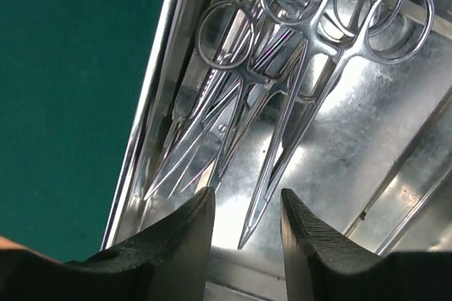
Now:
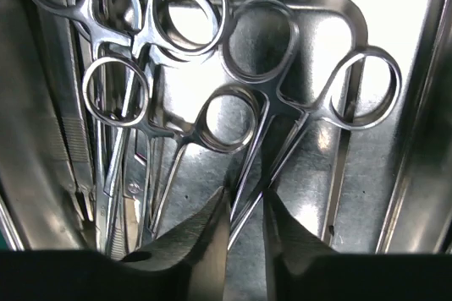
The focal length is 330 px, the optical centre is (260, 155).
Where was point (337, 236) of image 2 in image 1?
[366, 220]
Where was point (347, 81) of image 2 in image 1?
[441, 100]
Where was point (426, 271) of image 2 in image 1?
on the gripper
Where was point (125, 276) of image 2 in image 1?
on the gripper
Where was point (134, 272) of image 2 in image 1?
on the gripper
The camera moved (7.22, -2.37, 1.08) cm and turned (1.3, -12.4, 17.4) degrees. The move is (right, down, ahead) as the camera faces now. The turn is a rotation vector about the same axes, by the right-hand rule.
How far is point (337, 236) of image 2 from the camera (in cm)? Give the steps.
In image 1: (366, 220)
Lens distortion: small
With the camera's turn undone = (366, 220) rotated by (-1.3, 12.4, -17.4) degrees = (470, 185)
Disparity in x = 470 - 337 = 133 px
Pixels from centre = 470 - 260 = 210 px
Depth = (focal length * move right - pixels from centre * move ahead) / disparity = (330 * 7.22 - 210 * 1.08) / 133 = (2382.6 - 226.8) / 133 = 2155.8 / 133 = 16.2 cm
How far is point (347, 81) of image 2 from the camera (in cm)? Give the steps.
In image 1: (441, 100)
Lens distortion: small
With the camera's turn undone = (441, 100) rotated by (-1.3, 12.4, -17.4) degrees = (516, 29)
Disparity in x = 516 - 347 = 169 px
Pixels from centre = 516 - 260 = 256 px
Depth = (focal length * move right - pixels from centre * move ahead) / disparity = (330 * 7.22 - 256 * 1.08) / 169 = (2382.6 - 276.48) / 169 = 2106.12 / 169 = 12.5 cm
